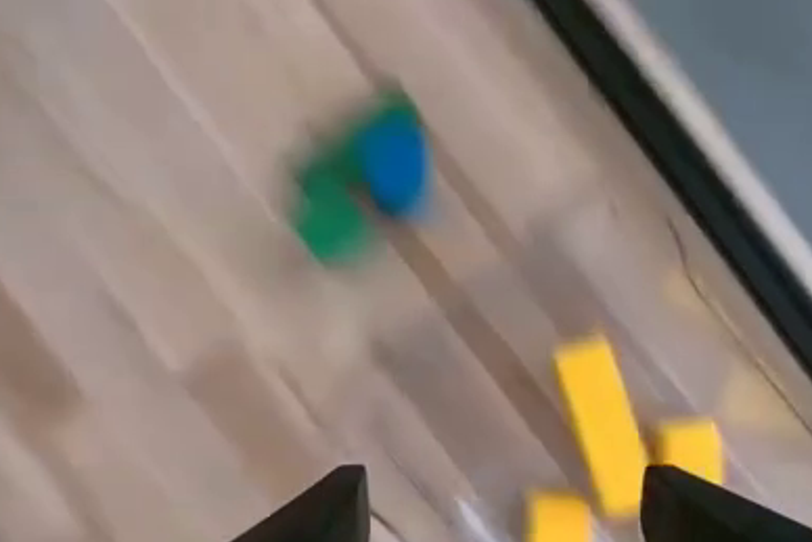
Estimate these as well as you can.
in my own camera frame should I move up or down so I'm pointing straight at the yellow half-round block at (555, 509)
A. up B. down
B
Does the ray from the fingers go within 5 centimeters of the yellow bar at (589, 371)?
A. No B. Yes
A
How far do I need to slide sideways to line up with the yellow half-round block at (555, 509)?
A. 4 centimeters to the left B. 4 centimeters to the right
B
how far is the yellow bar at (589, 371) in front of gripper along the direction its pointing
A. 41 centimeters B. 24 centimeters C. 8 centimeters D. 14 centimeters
B
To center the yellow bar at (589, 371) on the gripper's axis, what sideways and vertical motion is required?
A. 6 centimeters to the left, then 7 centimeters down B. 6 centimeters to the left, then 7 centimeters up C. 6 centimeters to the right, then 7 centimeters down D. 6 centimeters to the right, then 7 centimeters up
C
